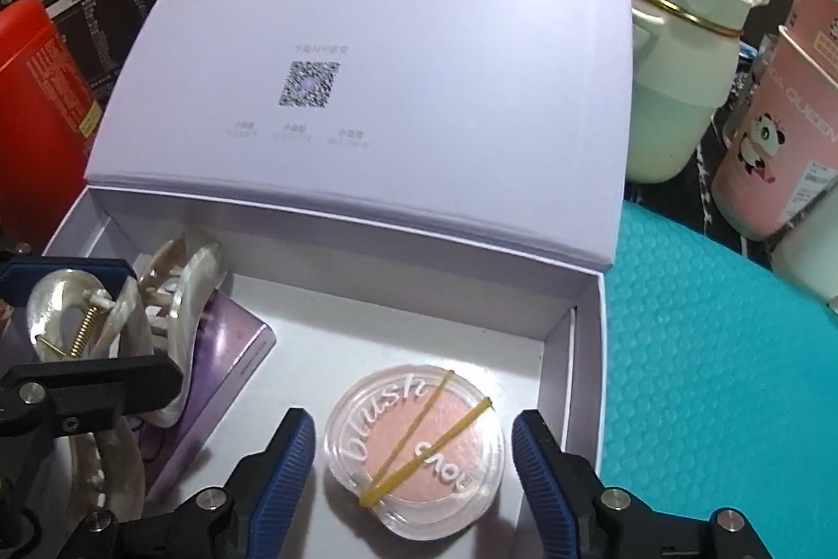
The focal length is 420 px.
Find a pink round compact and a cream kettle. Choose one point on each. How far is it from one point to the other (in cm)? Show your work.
Pink round compact: pixel (397, 413), depth ~ 12.1 cm
Cream kettle: pixel (700, 12), depth ~ 11.6 cm
Difference across the image ~ 21.0 cm
Depth difference = 12.1 - 11.6 = 0.5 cm
Total distance = sqrt(difference across the image**2 + depth difference**2) = sqrt(21.0**2 + 0.5**2) = 21.0 cm
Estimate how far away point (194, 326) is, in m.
0.144
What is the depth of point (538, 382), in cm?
16.1
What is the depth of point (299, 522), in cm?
13.6
